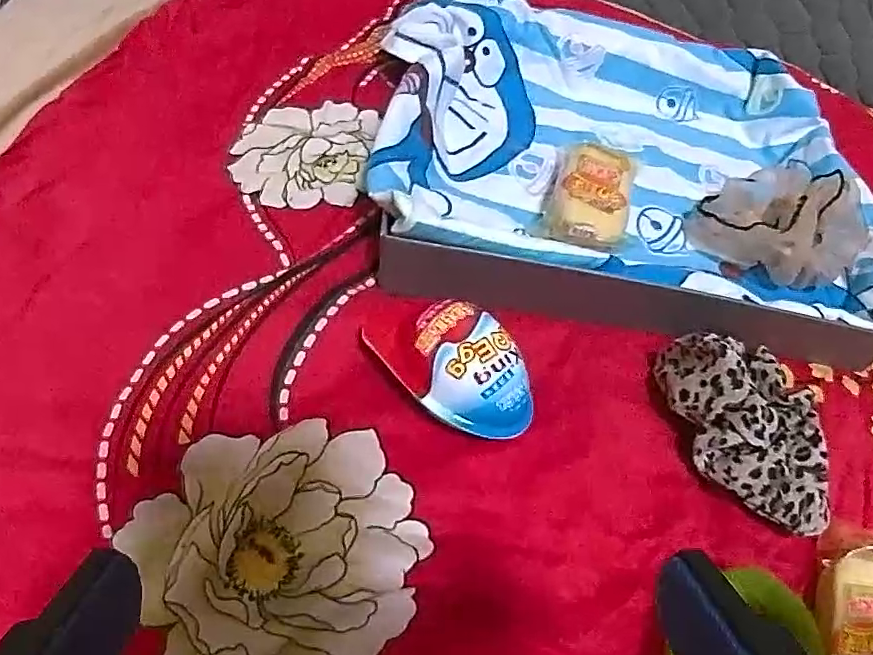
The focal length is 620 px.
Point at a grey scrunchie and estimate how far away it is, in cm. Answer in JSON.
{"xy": [779, 221], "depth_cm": 30.3}
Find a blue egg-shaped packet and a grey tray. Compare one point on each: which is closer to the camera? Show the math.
Blue egg-shaped packet: pixel (469, 371), depth ≈ 24.1 cm
Grey tray: pixel (624, 296), depth ≈ 28.0 cm
Comparison: 24.1 < 28.0
Closer: blue egg-shaped packet
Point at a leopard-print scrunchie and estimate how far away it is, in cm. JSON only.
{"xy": [749, 426], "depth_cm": 23.3}
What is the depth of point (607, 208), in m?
0.304
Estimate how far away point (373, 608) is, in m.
0.216
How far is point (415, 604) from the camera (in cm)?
21.9
